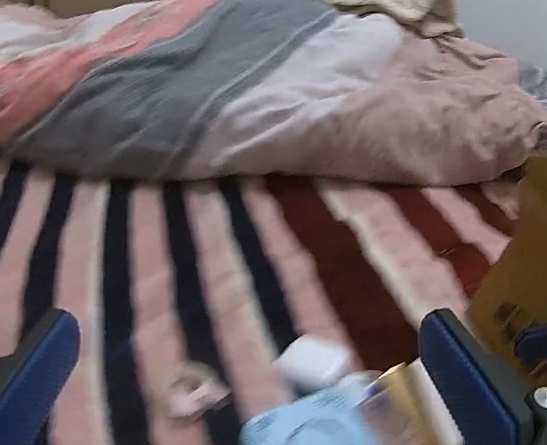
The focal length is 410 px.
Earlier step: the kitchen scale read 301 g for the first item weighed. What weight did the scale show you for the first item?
301 g

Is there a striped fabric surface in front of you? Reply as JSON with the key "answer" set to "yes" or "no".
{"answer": "yes"}

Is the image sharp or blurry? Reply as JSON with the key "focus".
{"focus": "blurry"}

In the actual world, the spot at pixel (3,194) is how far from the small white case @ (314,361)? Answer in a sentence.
It comes to 390 millimeters.

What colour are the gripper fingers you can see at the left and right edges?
Dark blue and black

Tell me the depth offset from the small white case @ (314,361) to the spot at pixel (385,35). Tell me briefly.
Something like 413 millimeters.

